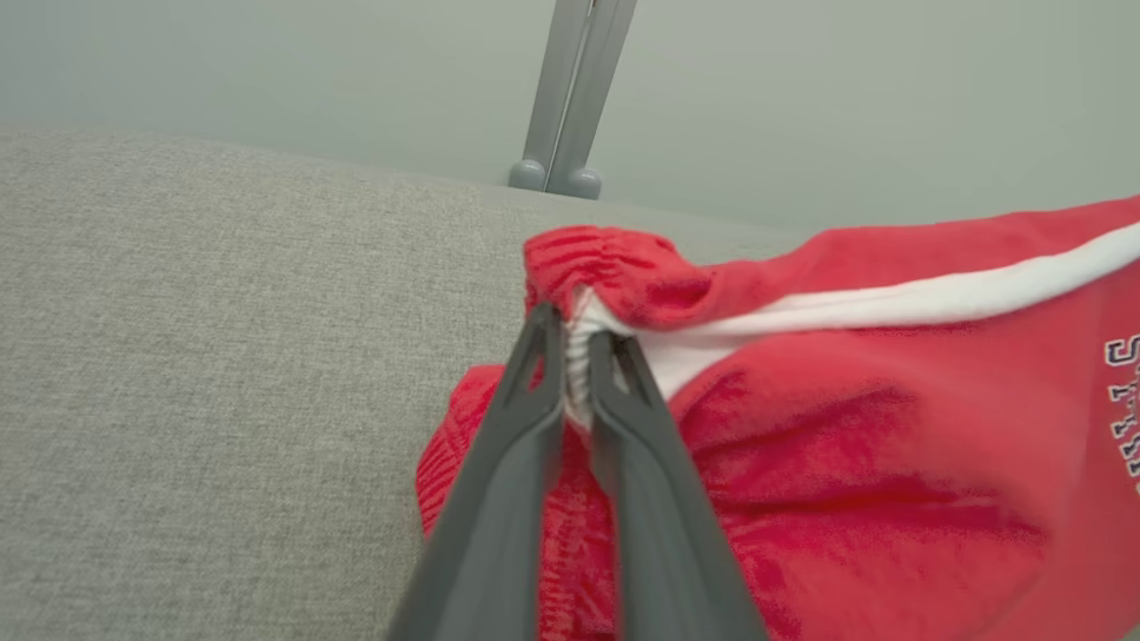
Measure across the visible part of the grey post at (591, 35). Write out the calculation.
True size: about 7.5 cm
Endpoints: (550, 26), (624, 43)
Size in pixels = sqrt((624 - 550)^2 + (43 - 26)^2) = 76 px
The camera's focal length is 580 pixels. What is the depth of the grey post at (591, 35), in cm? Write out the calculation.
Depth = focal length * true size / size in pixels = 580 * 7.5 / 76 = 57.2 cm
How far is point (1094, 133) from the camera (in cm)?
67.8
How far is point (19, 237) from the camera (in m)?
0.20
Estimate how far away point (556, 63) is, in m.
0.57
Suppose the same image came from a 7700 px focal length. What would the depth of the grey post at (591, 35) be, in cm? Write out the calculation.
Depth = focal length * true size / size in pixels = 7700 * 7.5 / 76 = 759.9 cm
